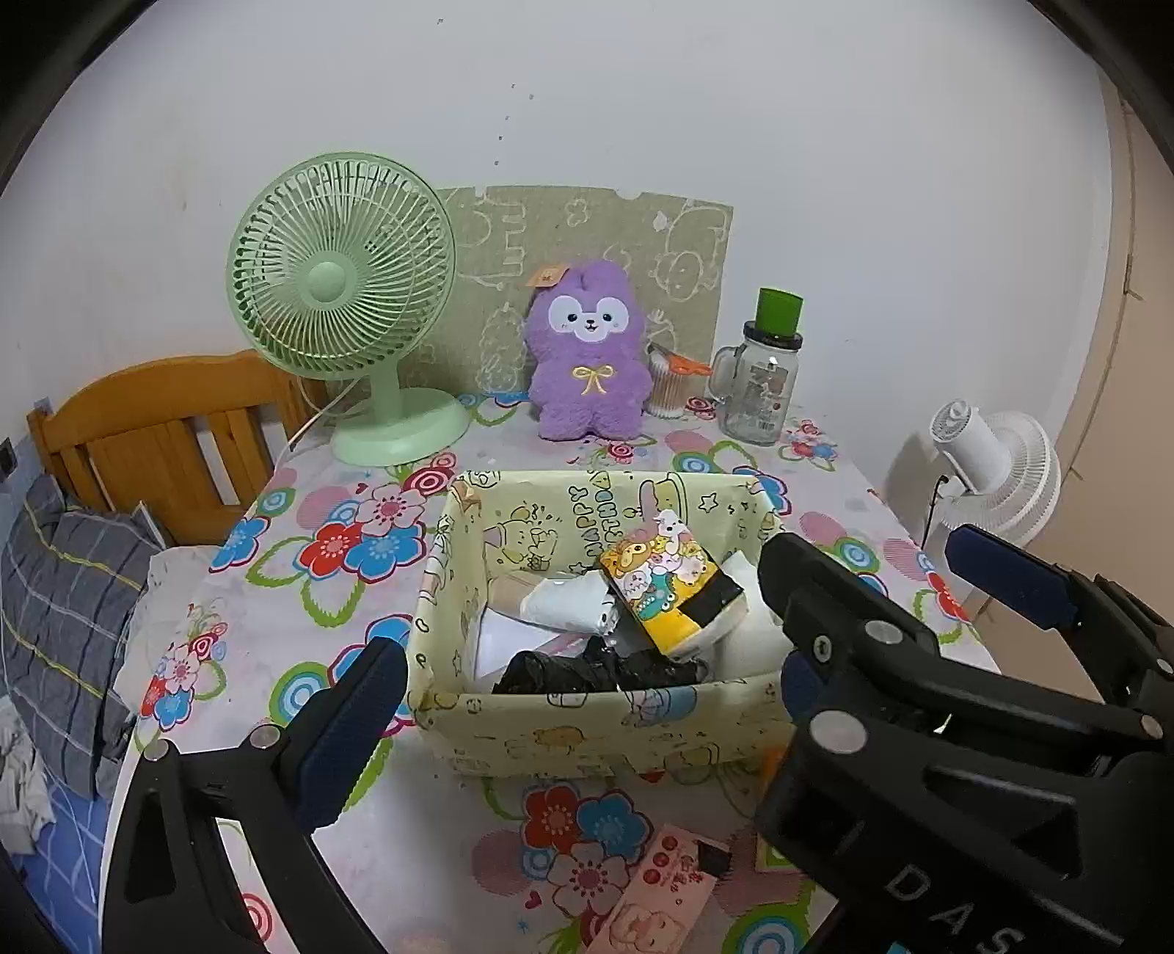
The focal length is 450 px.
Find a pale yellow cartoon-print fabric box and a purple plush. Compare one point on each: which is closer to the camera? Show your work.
Pale yellow cartoon-print fabric box: at (587, 722), depth: about 15.7 cm
Purple plush: at (587, 352), depth: about 46.8 cm
Comparison: 15.7 < 46.8
Answer: pale yellow cartoon-print fabric box
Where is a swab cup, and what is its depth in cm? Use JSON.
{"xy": [672, 382], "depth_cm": 53.6}
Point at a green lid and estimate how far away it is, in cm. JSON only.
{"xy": [779, 313], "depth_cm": 43.6}
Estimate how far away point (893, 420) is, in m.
0.69
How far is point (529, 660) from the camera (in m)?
0.20
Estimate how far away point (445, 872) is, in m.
0.17
